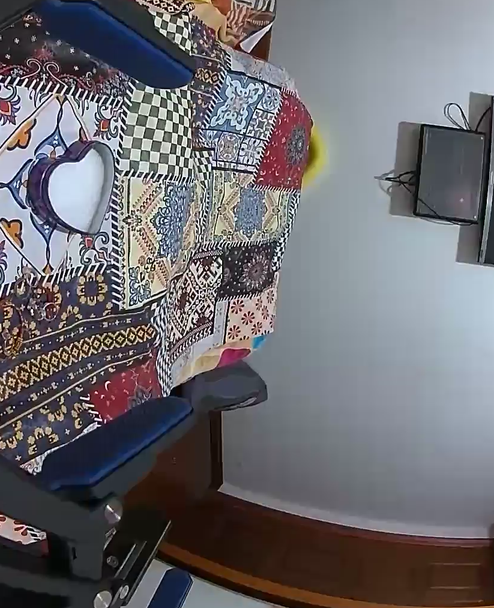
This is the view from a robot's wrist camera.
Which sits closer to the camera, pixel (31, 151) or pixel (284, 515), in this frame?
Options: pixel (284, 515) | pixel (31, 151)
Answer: pixel (31, 151)
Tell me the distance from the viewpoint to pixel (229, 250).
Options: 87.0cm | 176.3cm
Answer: 87.0cm
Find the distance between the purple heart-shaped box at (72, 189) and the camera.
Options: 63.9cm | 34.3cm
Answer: 34.3cm
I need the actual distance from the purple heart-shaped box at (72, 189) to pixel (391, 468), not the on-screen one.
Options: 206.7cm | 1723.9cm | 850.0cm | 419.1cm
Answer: 206.7cm
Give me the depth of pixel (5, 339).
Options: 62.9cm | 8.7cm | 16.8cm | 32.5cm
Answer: 32.5cm
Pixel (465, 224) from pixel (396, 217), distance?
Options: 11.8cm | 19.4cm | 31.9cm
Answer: 31.9cm
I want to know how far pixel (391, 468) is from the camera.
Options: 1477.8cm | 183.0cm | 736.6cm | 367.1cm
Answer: 183.0cm
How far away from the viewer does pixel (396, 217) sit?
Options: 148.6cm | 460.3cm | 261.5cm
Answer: 148.6cm
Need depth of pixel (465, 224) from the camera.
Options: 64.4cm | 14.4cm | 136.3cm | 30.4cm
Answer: 136.3cm
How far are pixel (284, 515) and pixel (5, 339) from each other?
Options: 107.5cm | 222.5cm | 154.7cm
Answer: 222.5cm
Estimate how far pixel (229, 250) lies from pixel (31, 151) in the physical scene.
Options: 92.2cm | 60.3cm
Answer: 60.3cm
